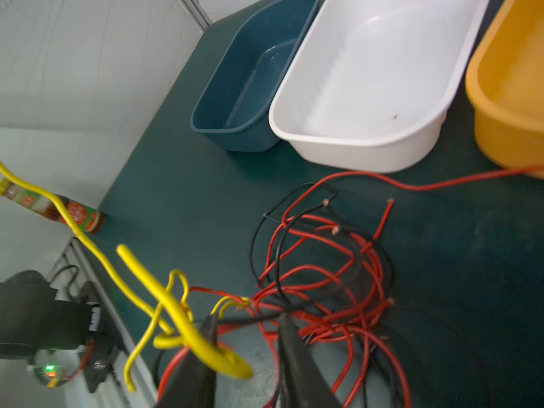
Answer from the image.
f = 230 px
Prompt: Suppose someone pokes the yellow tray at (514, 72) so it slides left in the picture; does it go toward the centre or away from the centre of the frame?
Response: Toward the centre.

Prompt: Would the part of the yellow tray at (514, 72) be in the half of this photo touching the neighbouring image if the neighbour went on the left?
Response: No.

